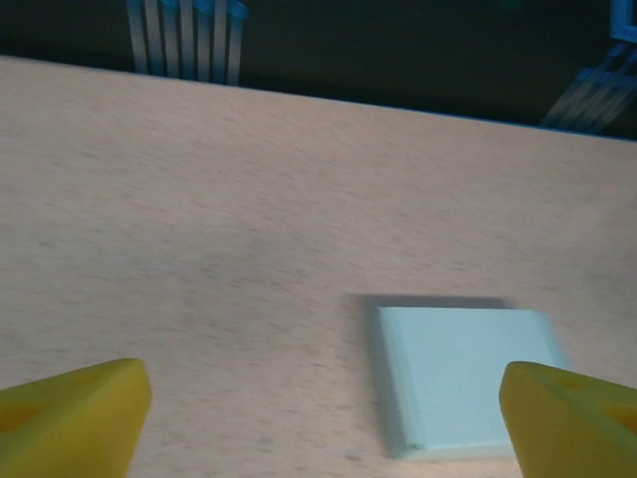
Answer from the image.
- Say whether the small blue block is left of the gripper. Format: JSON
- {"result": false}
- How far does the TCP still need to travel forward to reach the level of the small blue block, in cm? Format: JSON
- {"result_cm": 15.3}
